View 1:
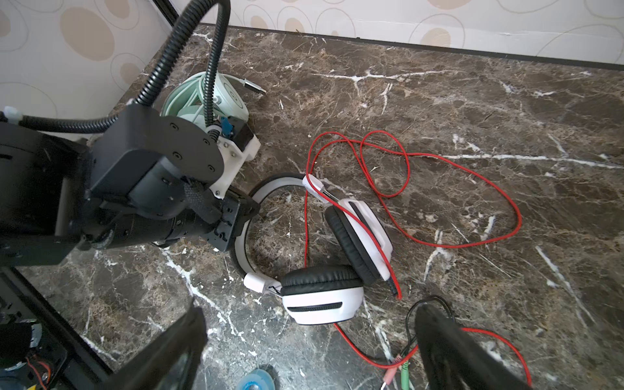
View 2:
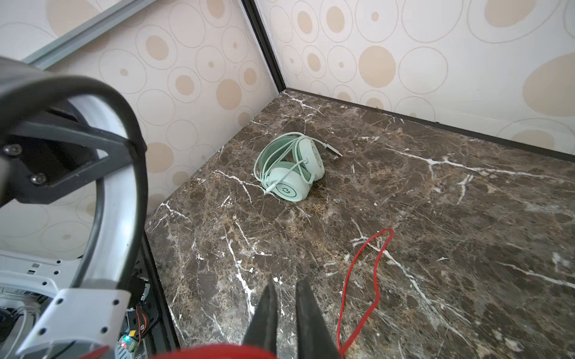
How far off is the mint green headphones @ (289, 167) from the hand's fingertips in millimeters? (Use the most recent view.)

Distance from the fingertips to the mint green headphones @ (289, 167): 343 mm.

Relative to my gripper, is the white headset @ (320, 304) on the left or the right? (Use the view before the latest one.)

Relative to the end effector, the white headset @ (320, 304) falls on the right.

